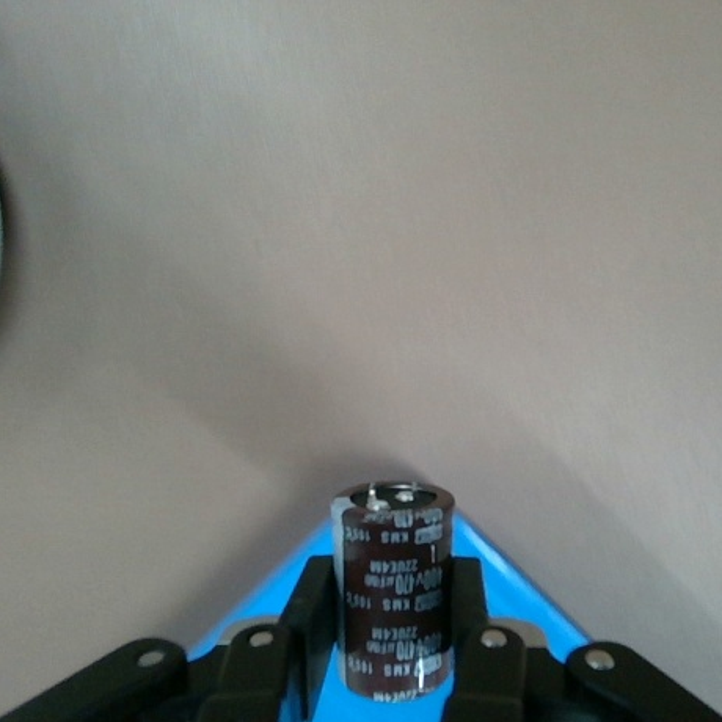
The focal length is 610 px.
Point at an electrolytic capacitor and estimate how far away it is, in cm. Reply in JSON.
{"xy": [391, 586], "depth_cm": 13.9}
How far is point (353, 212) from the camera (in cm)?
23.9
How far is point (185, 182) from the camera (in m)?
0.234
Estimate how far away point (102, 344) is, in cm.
24.0
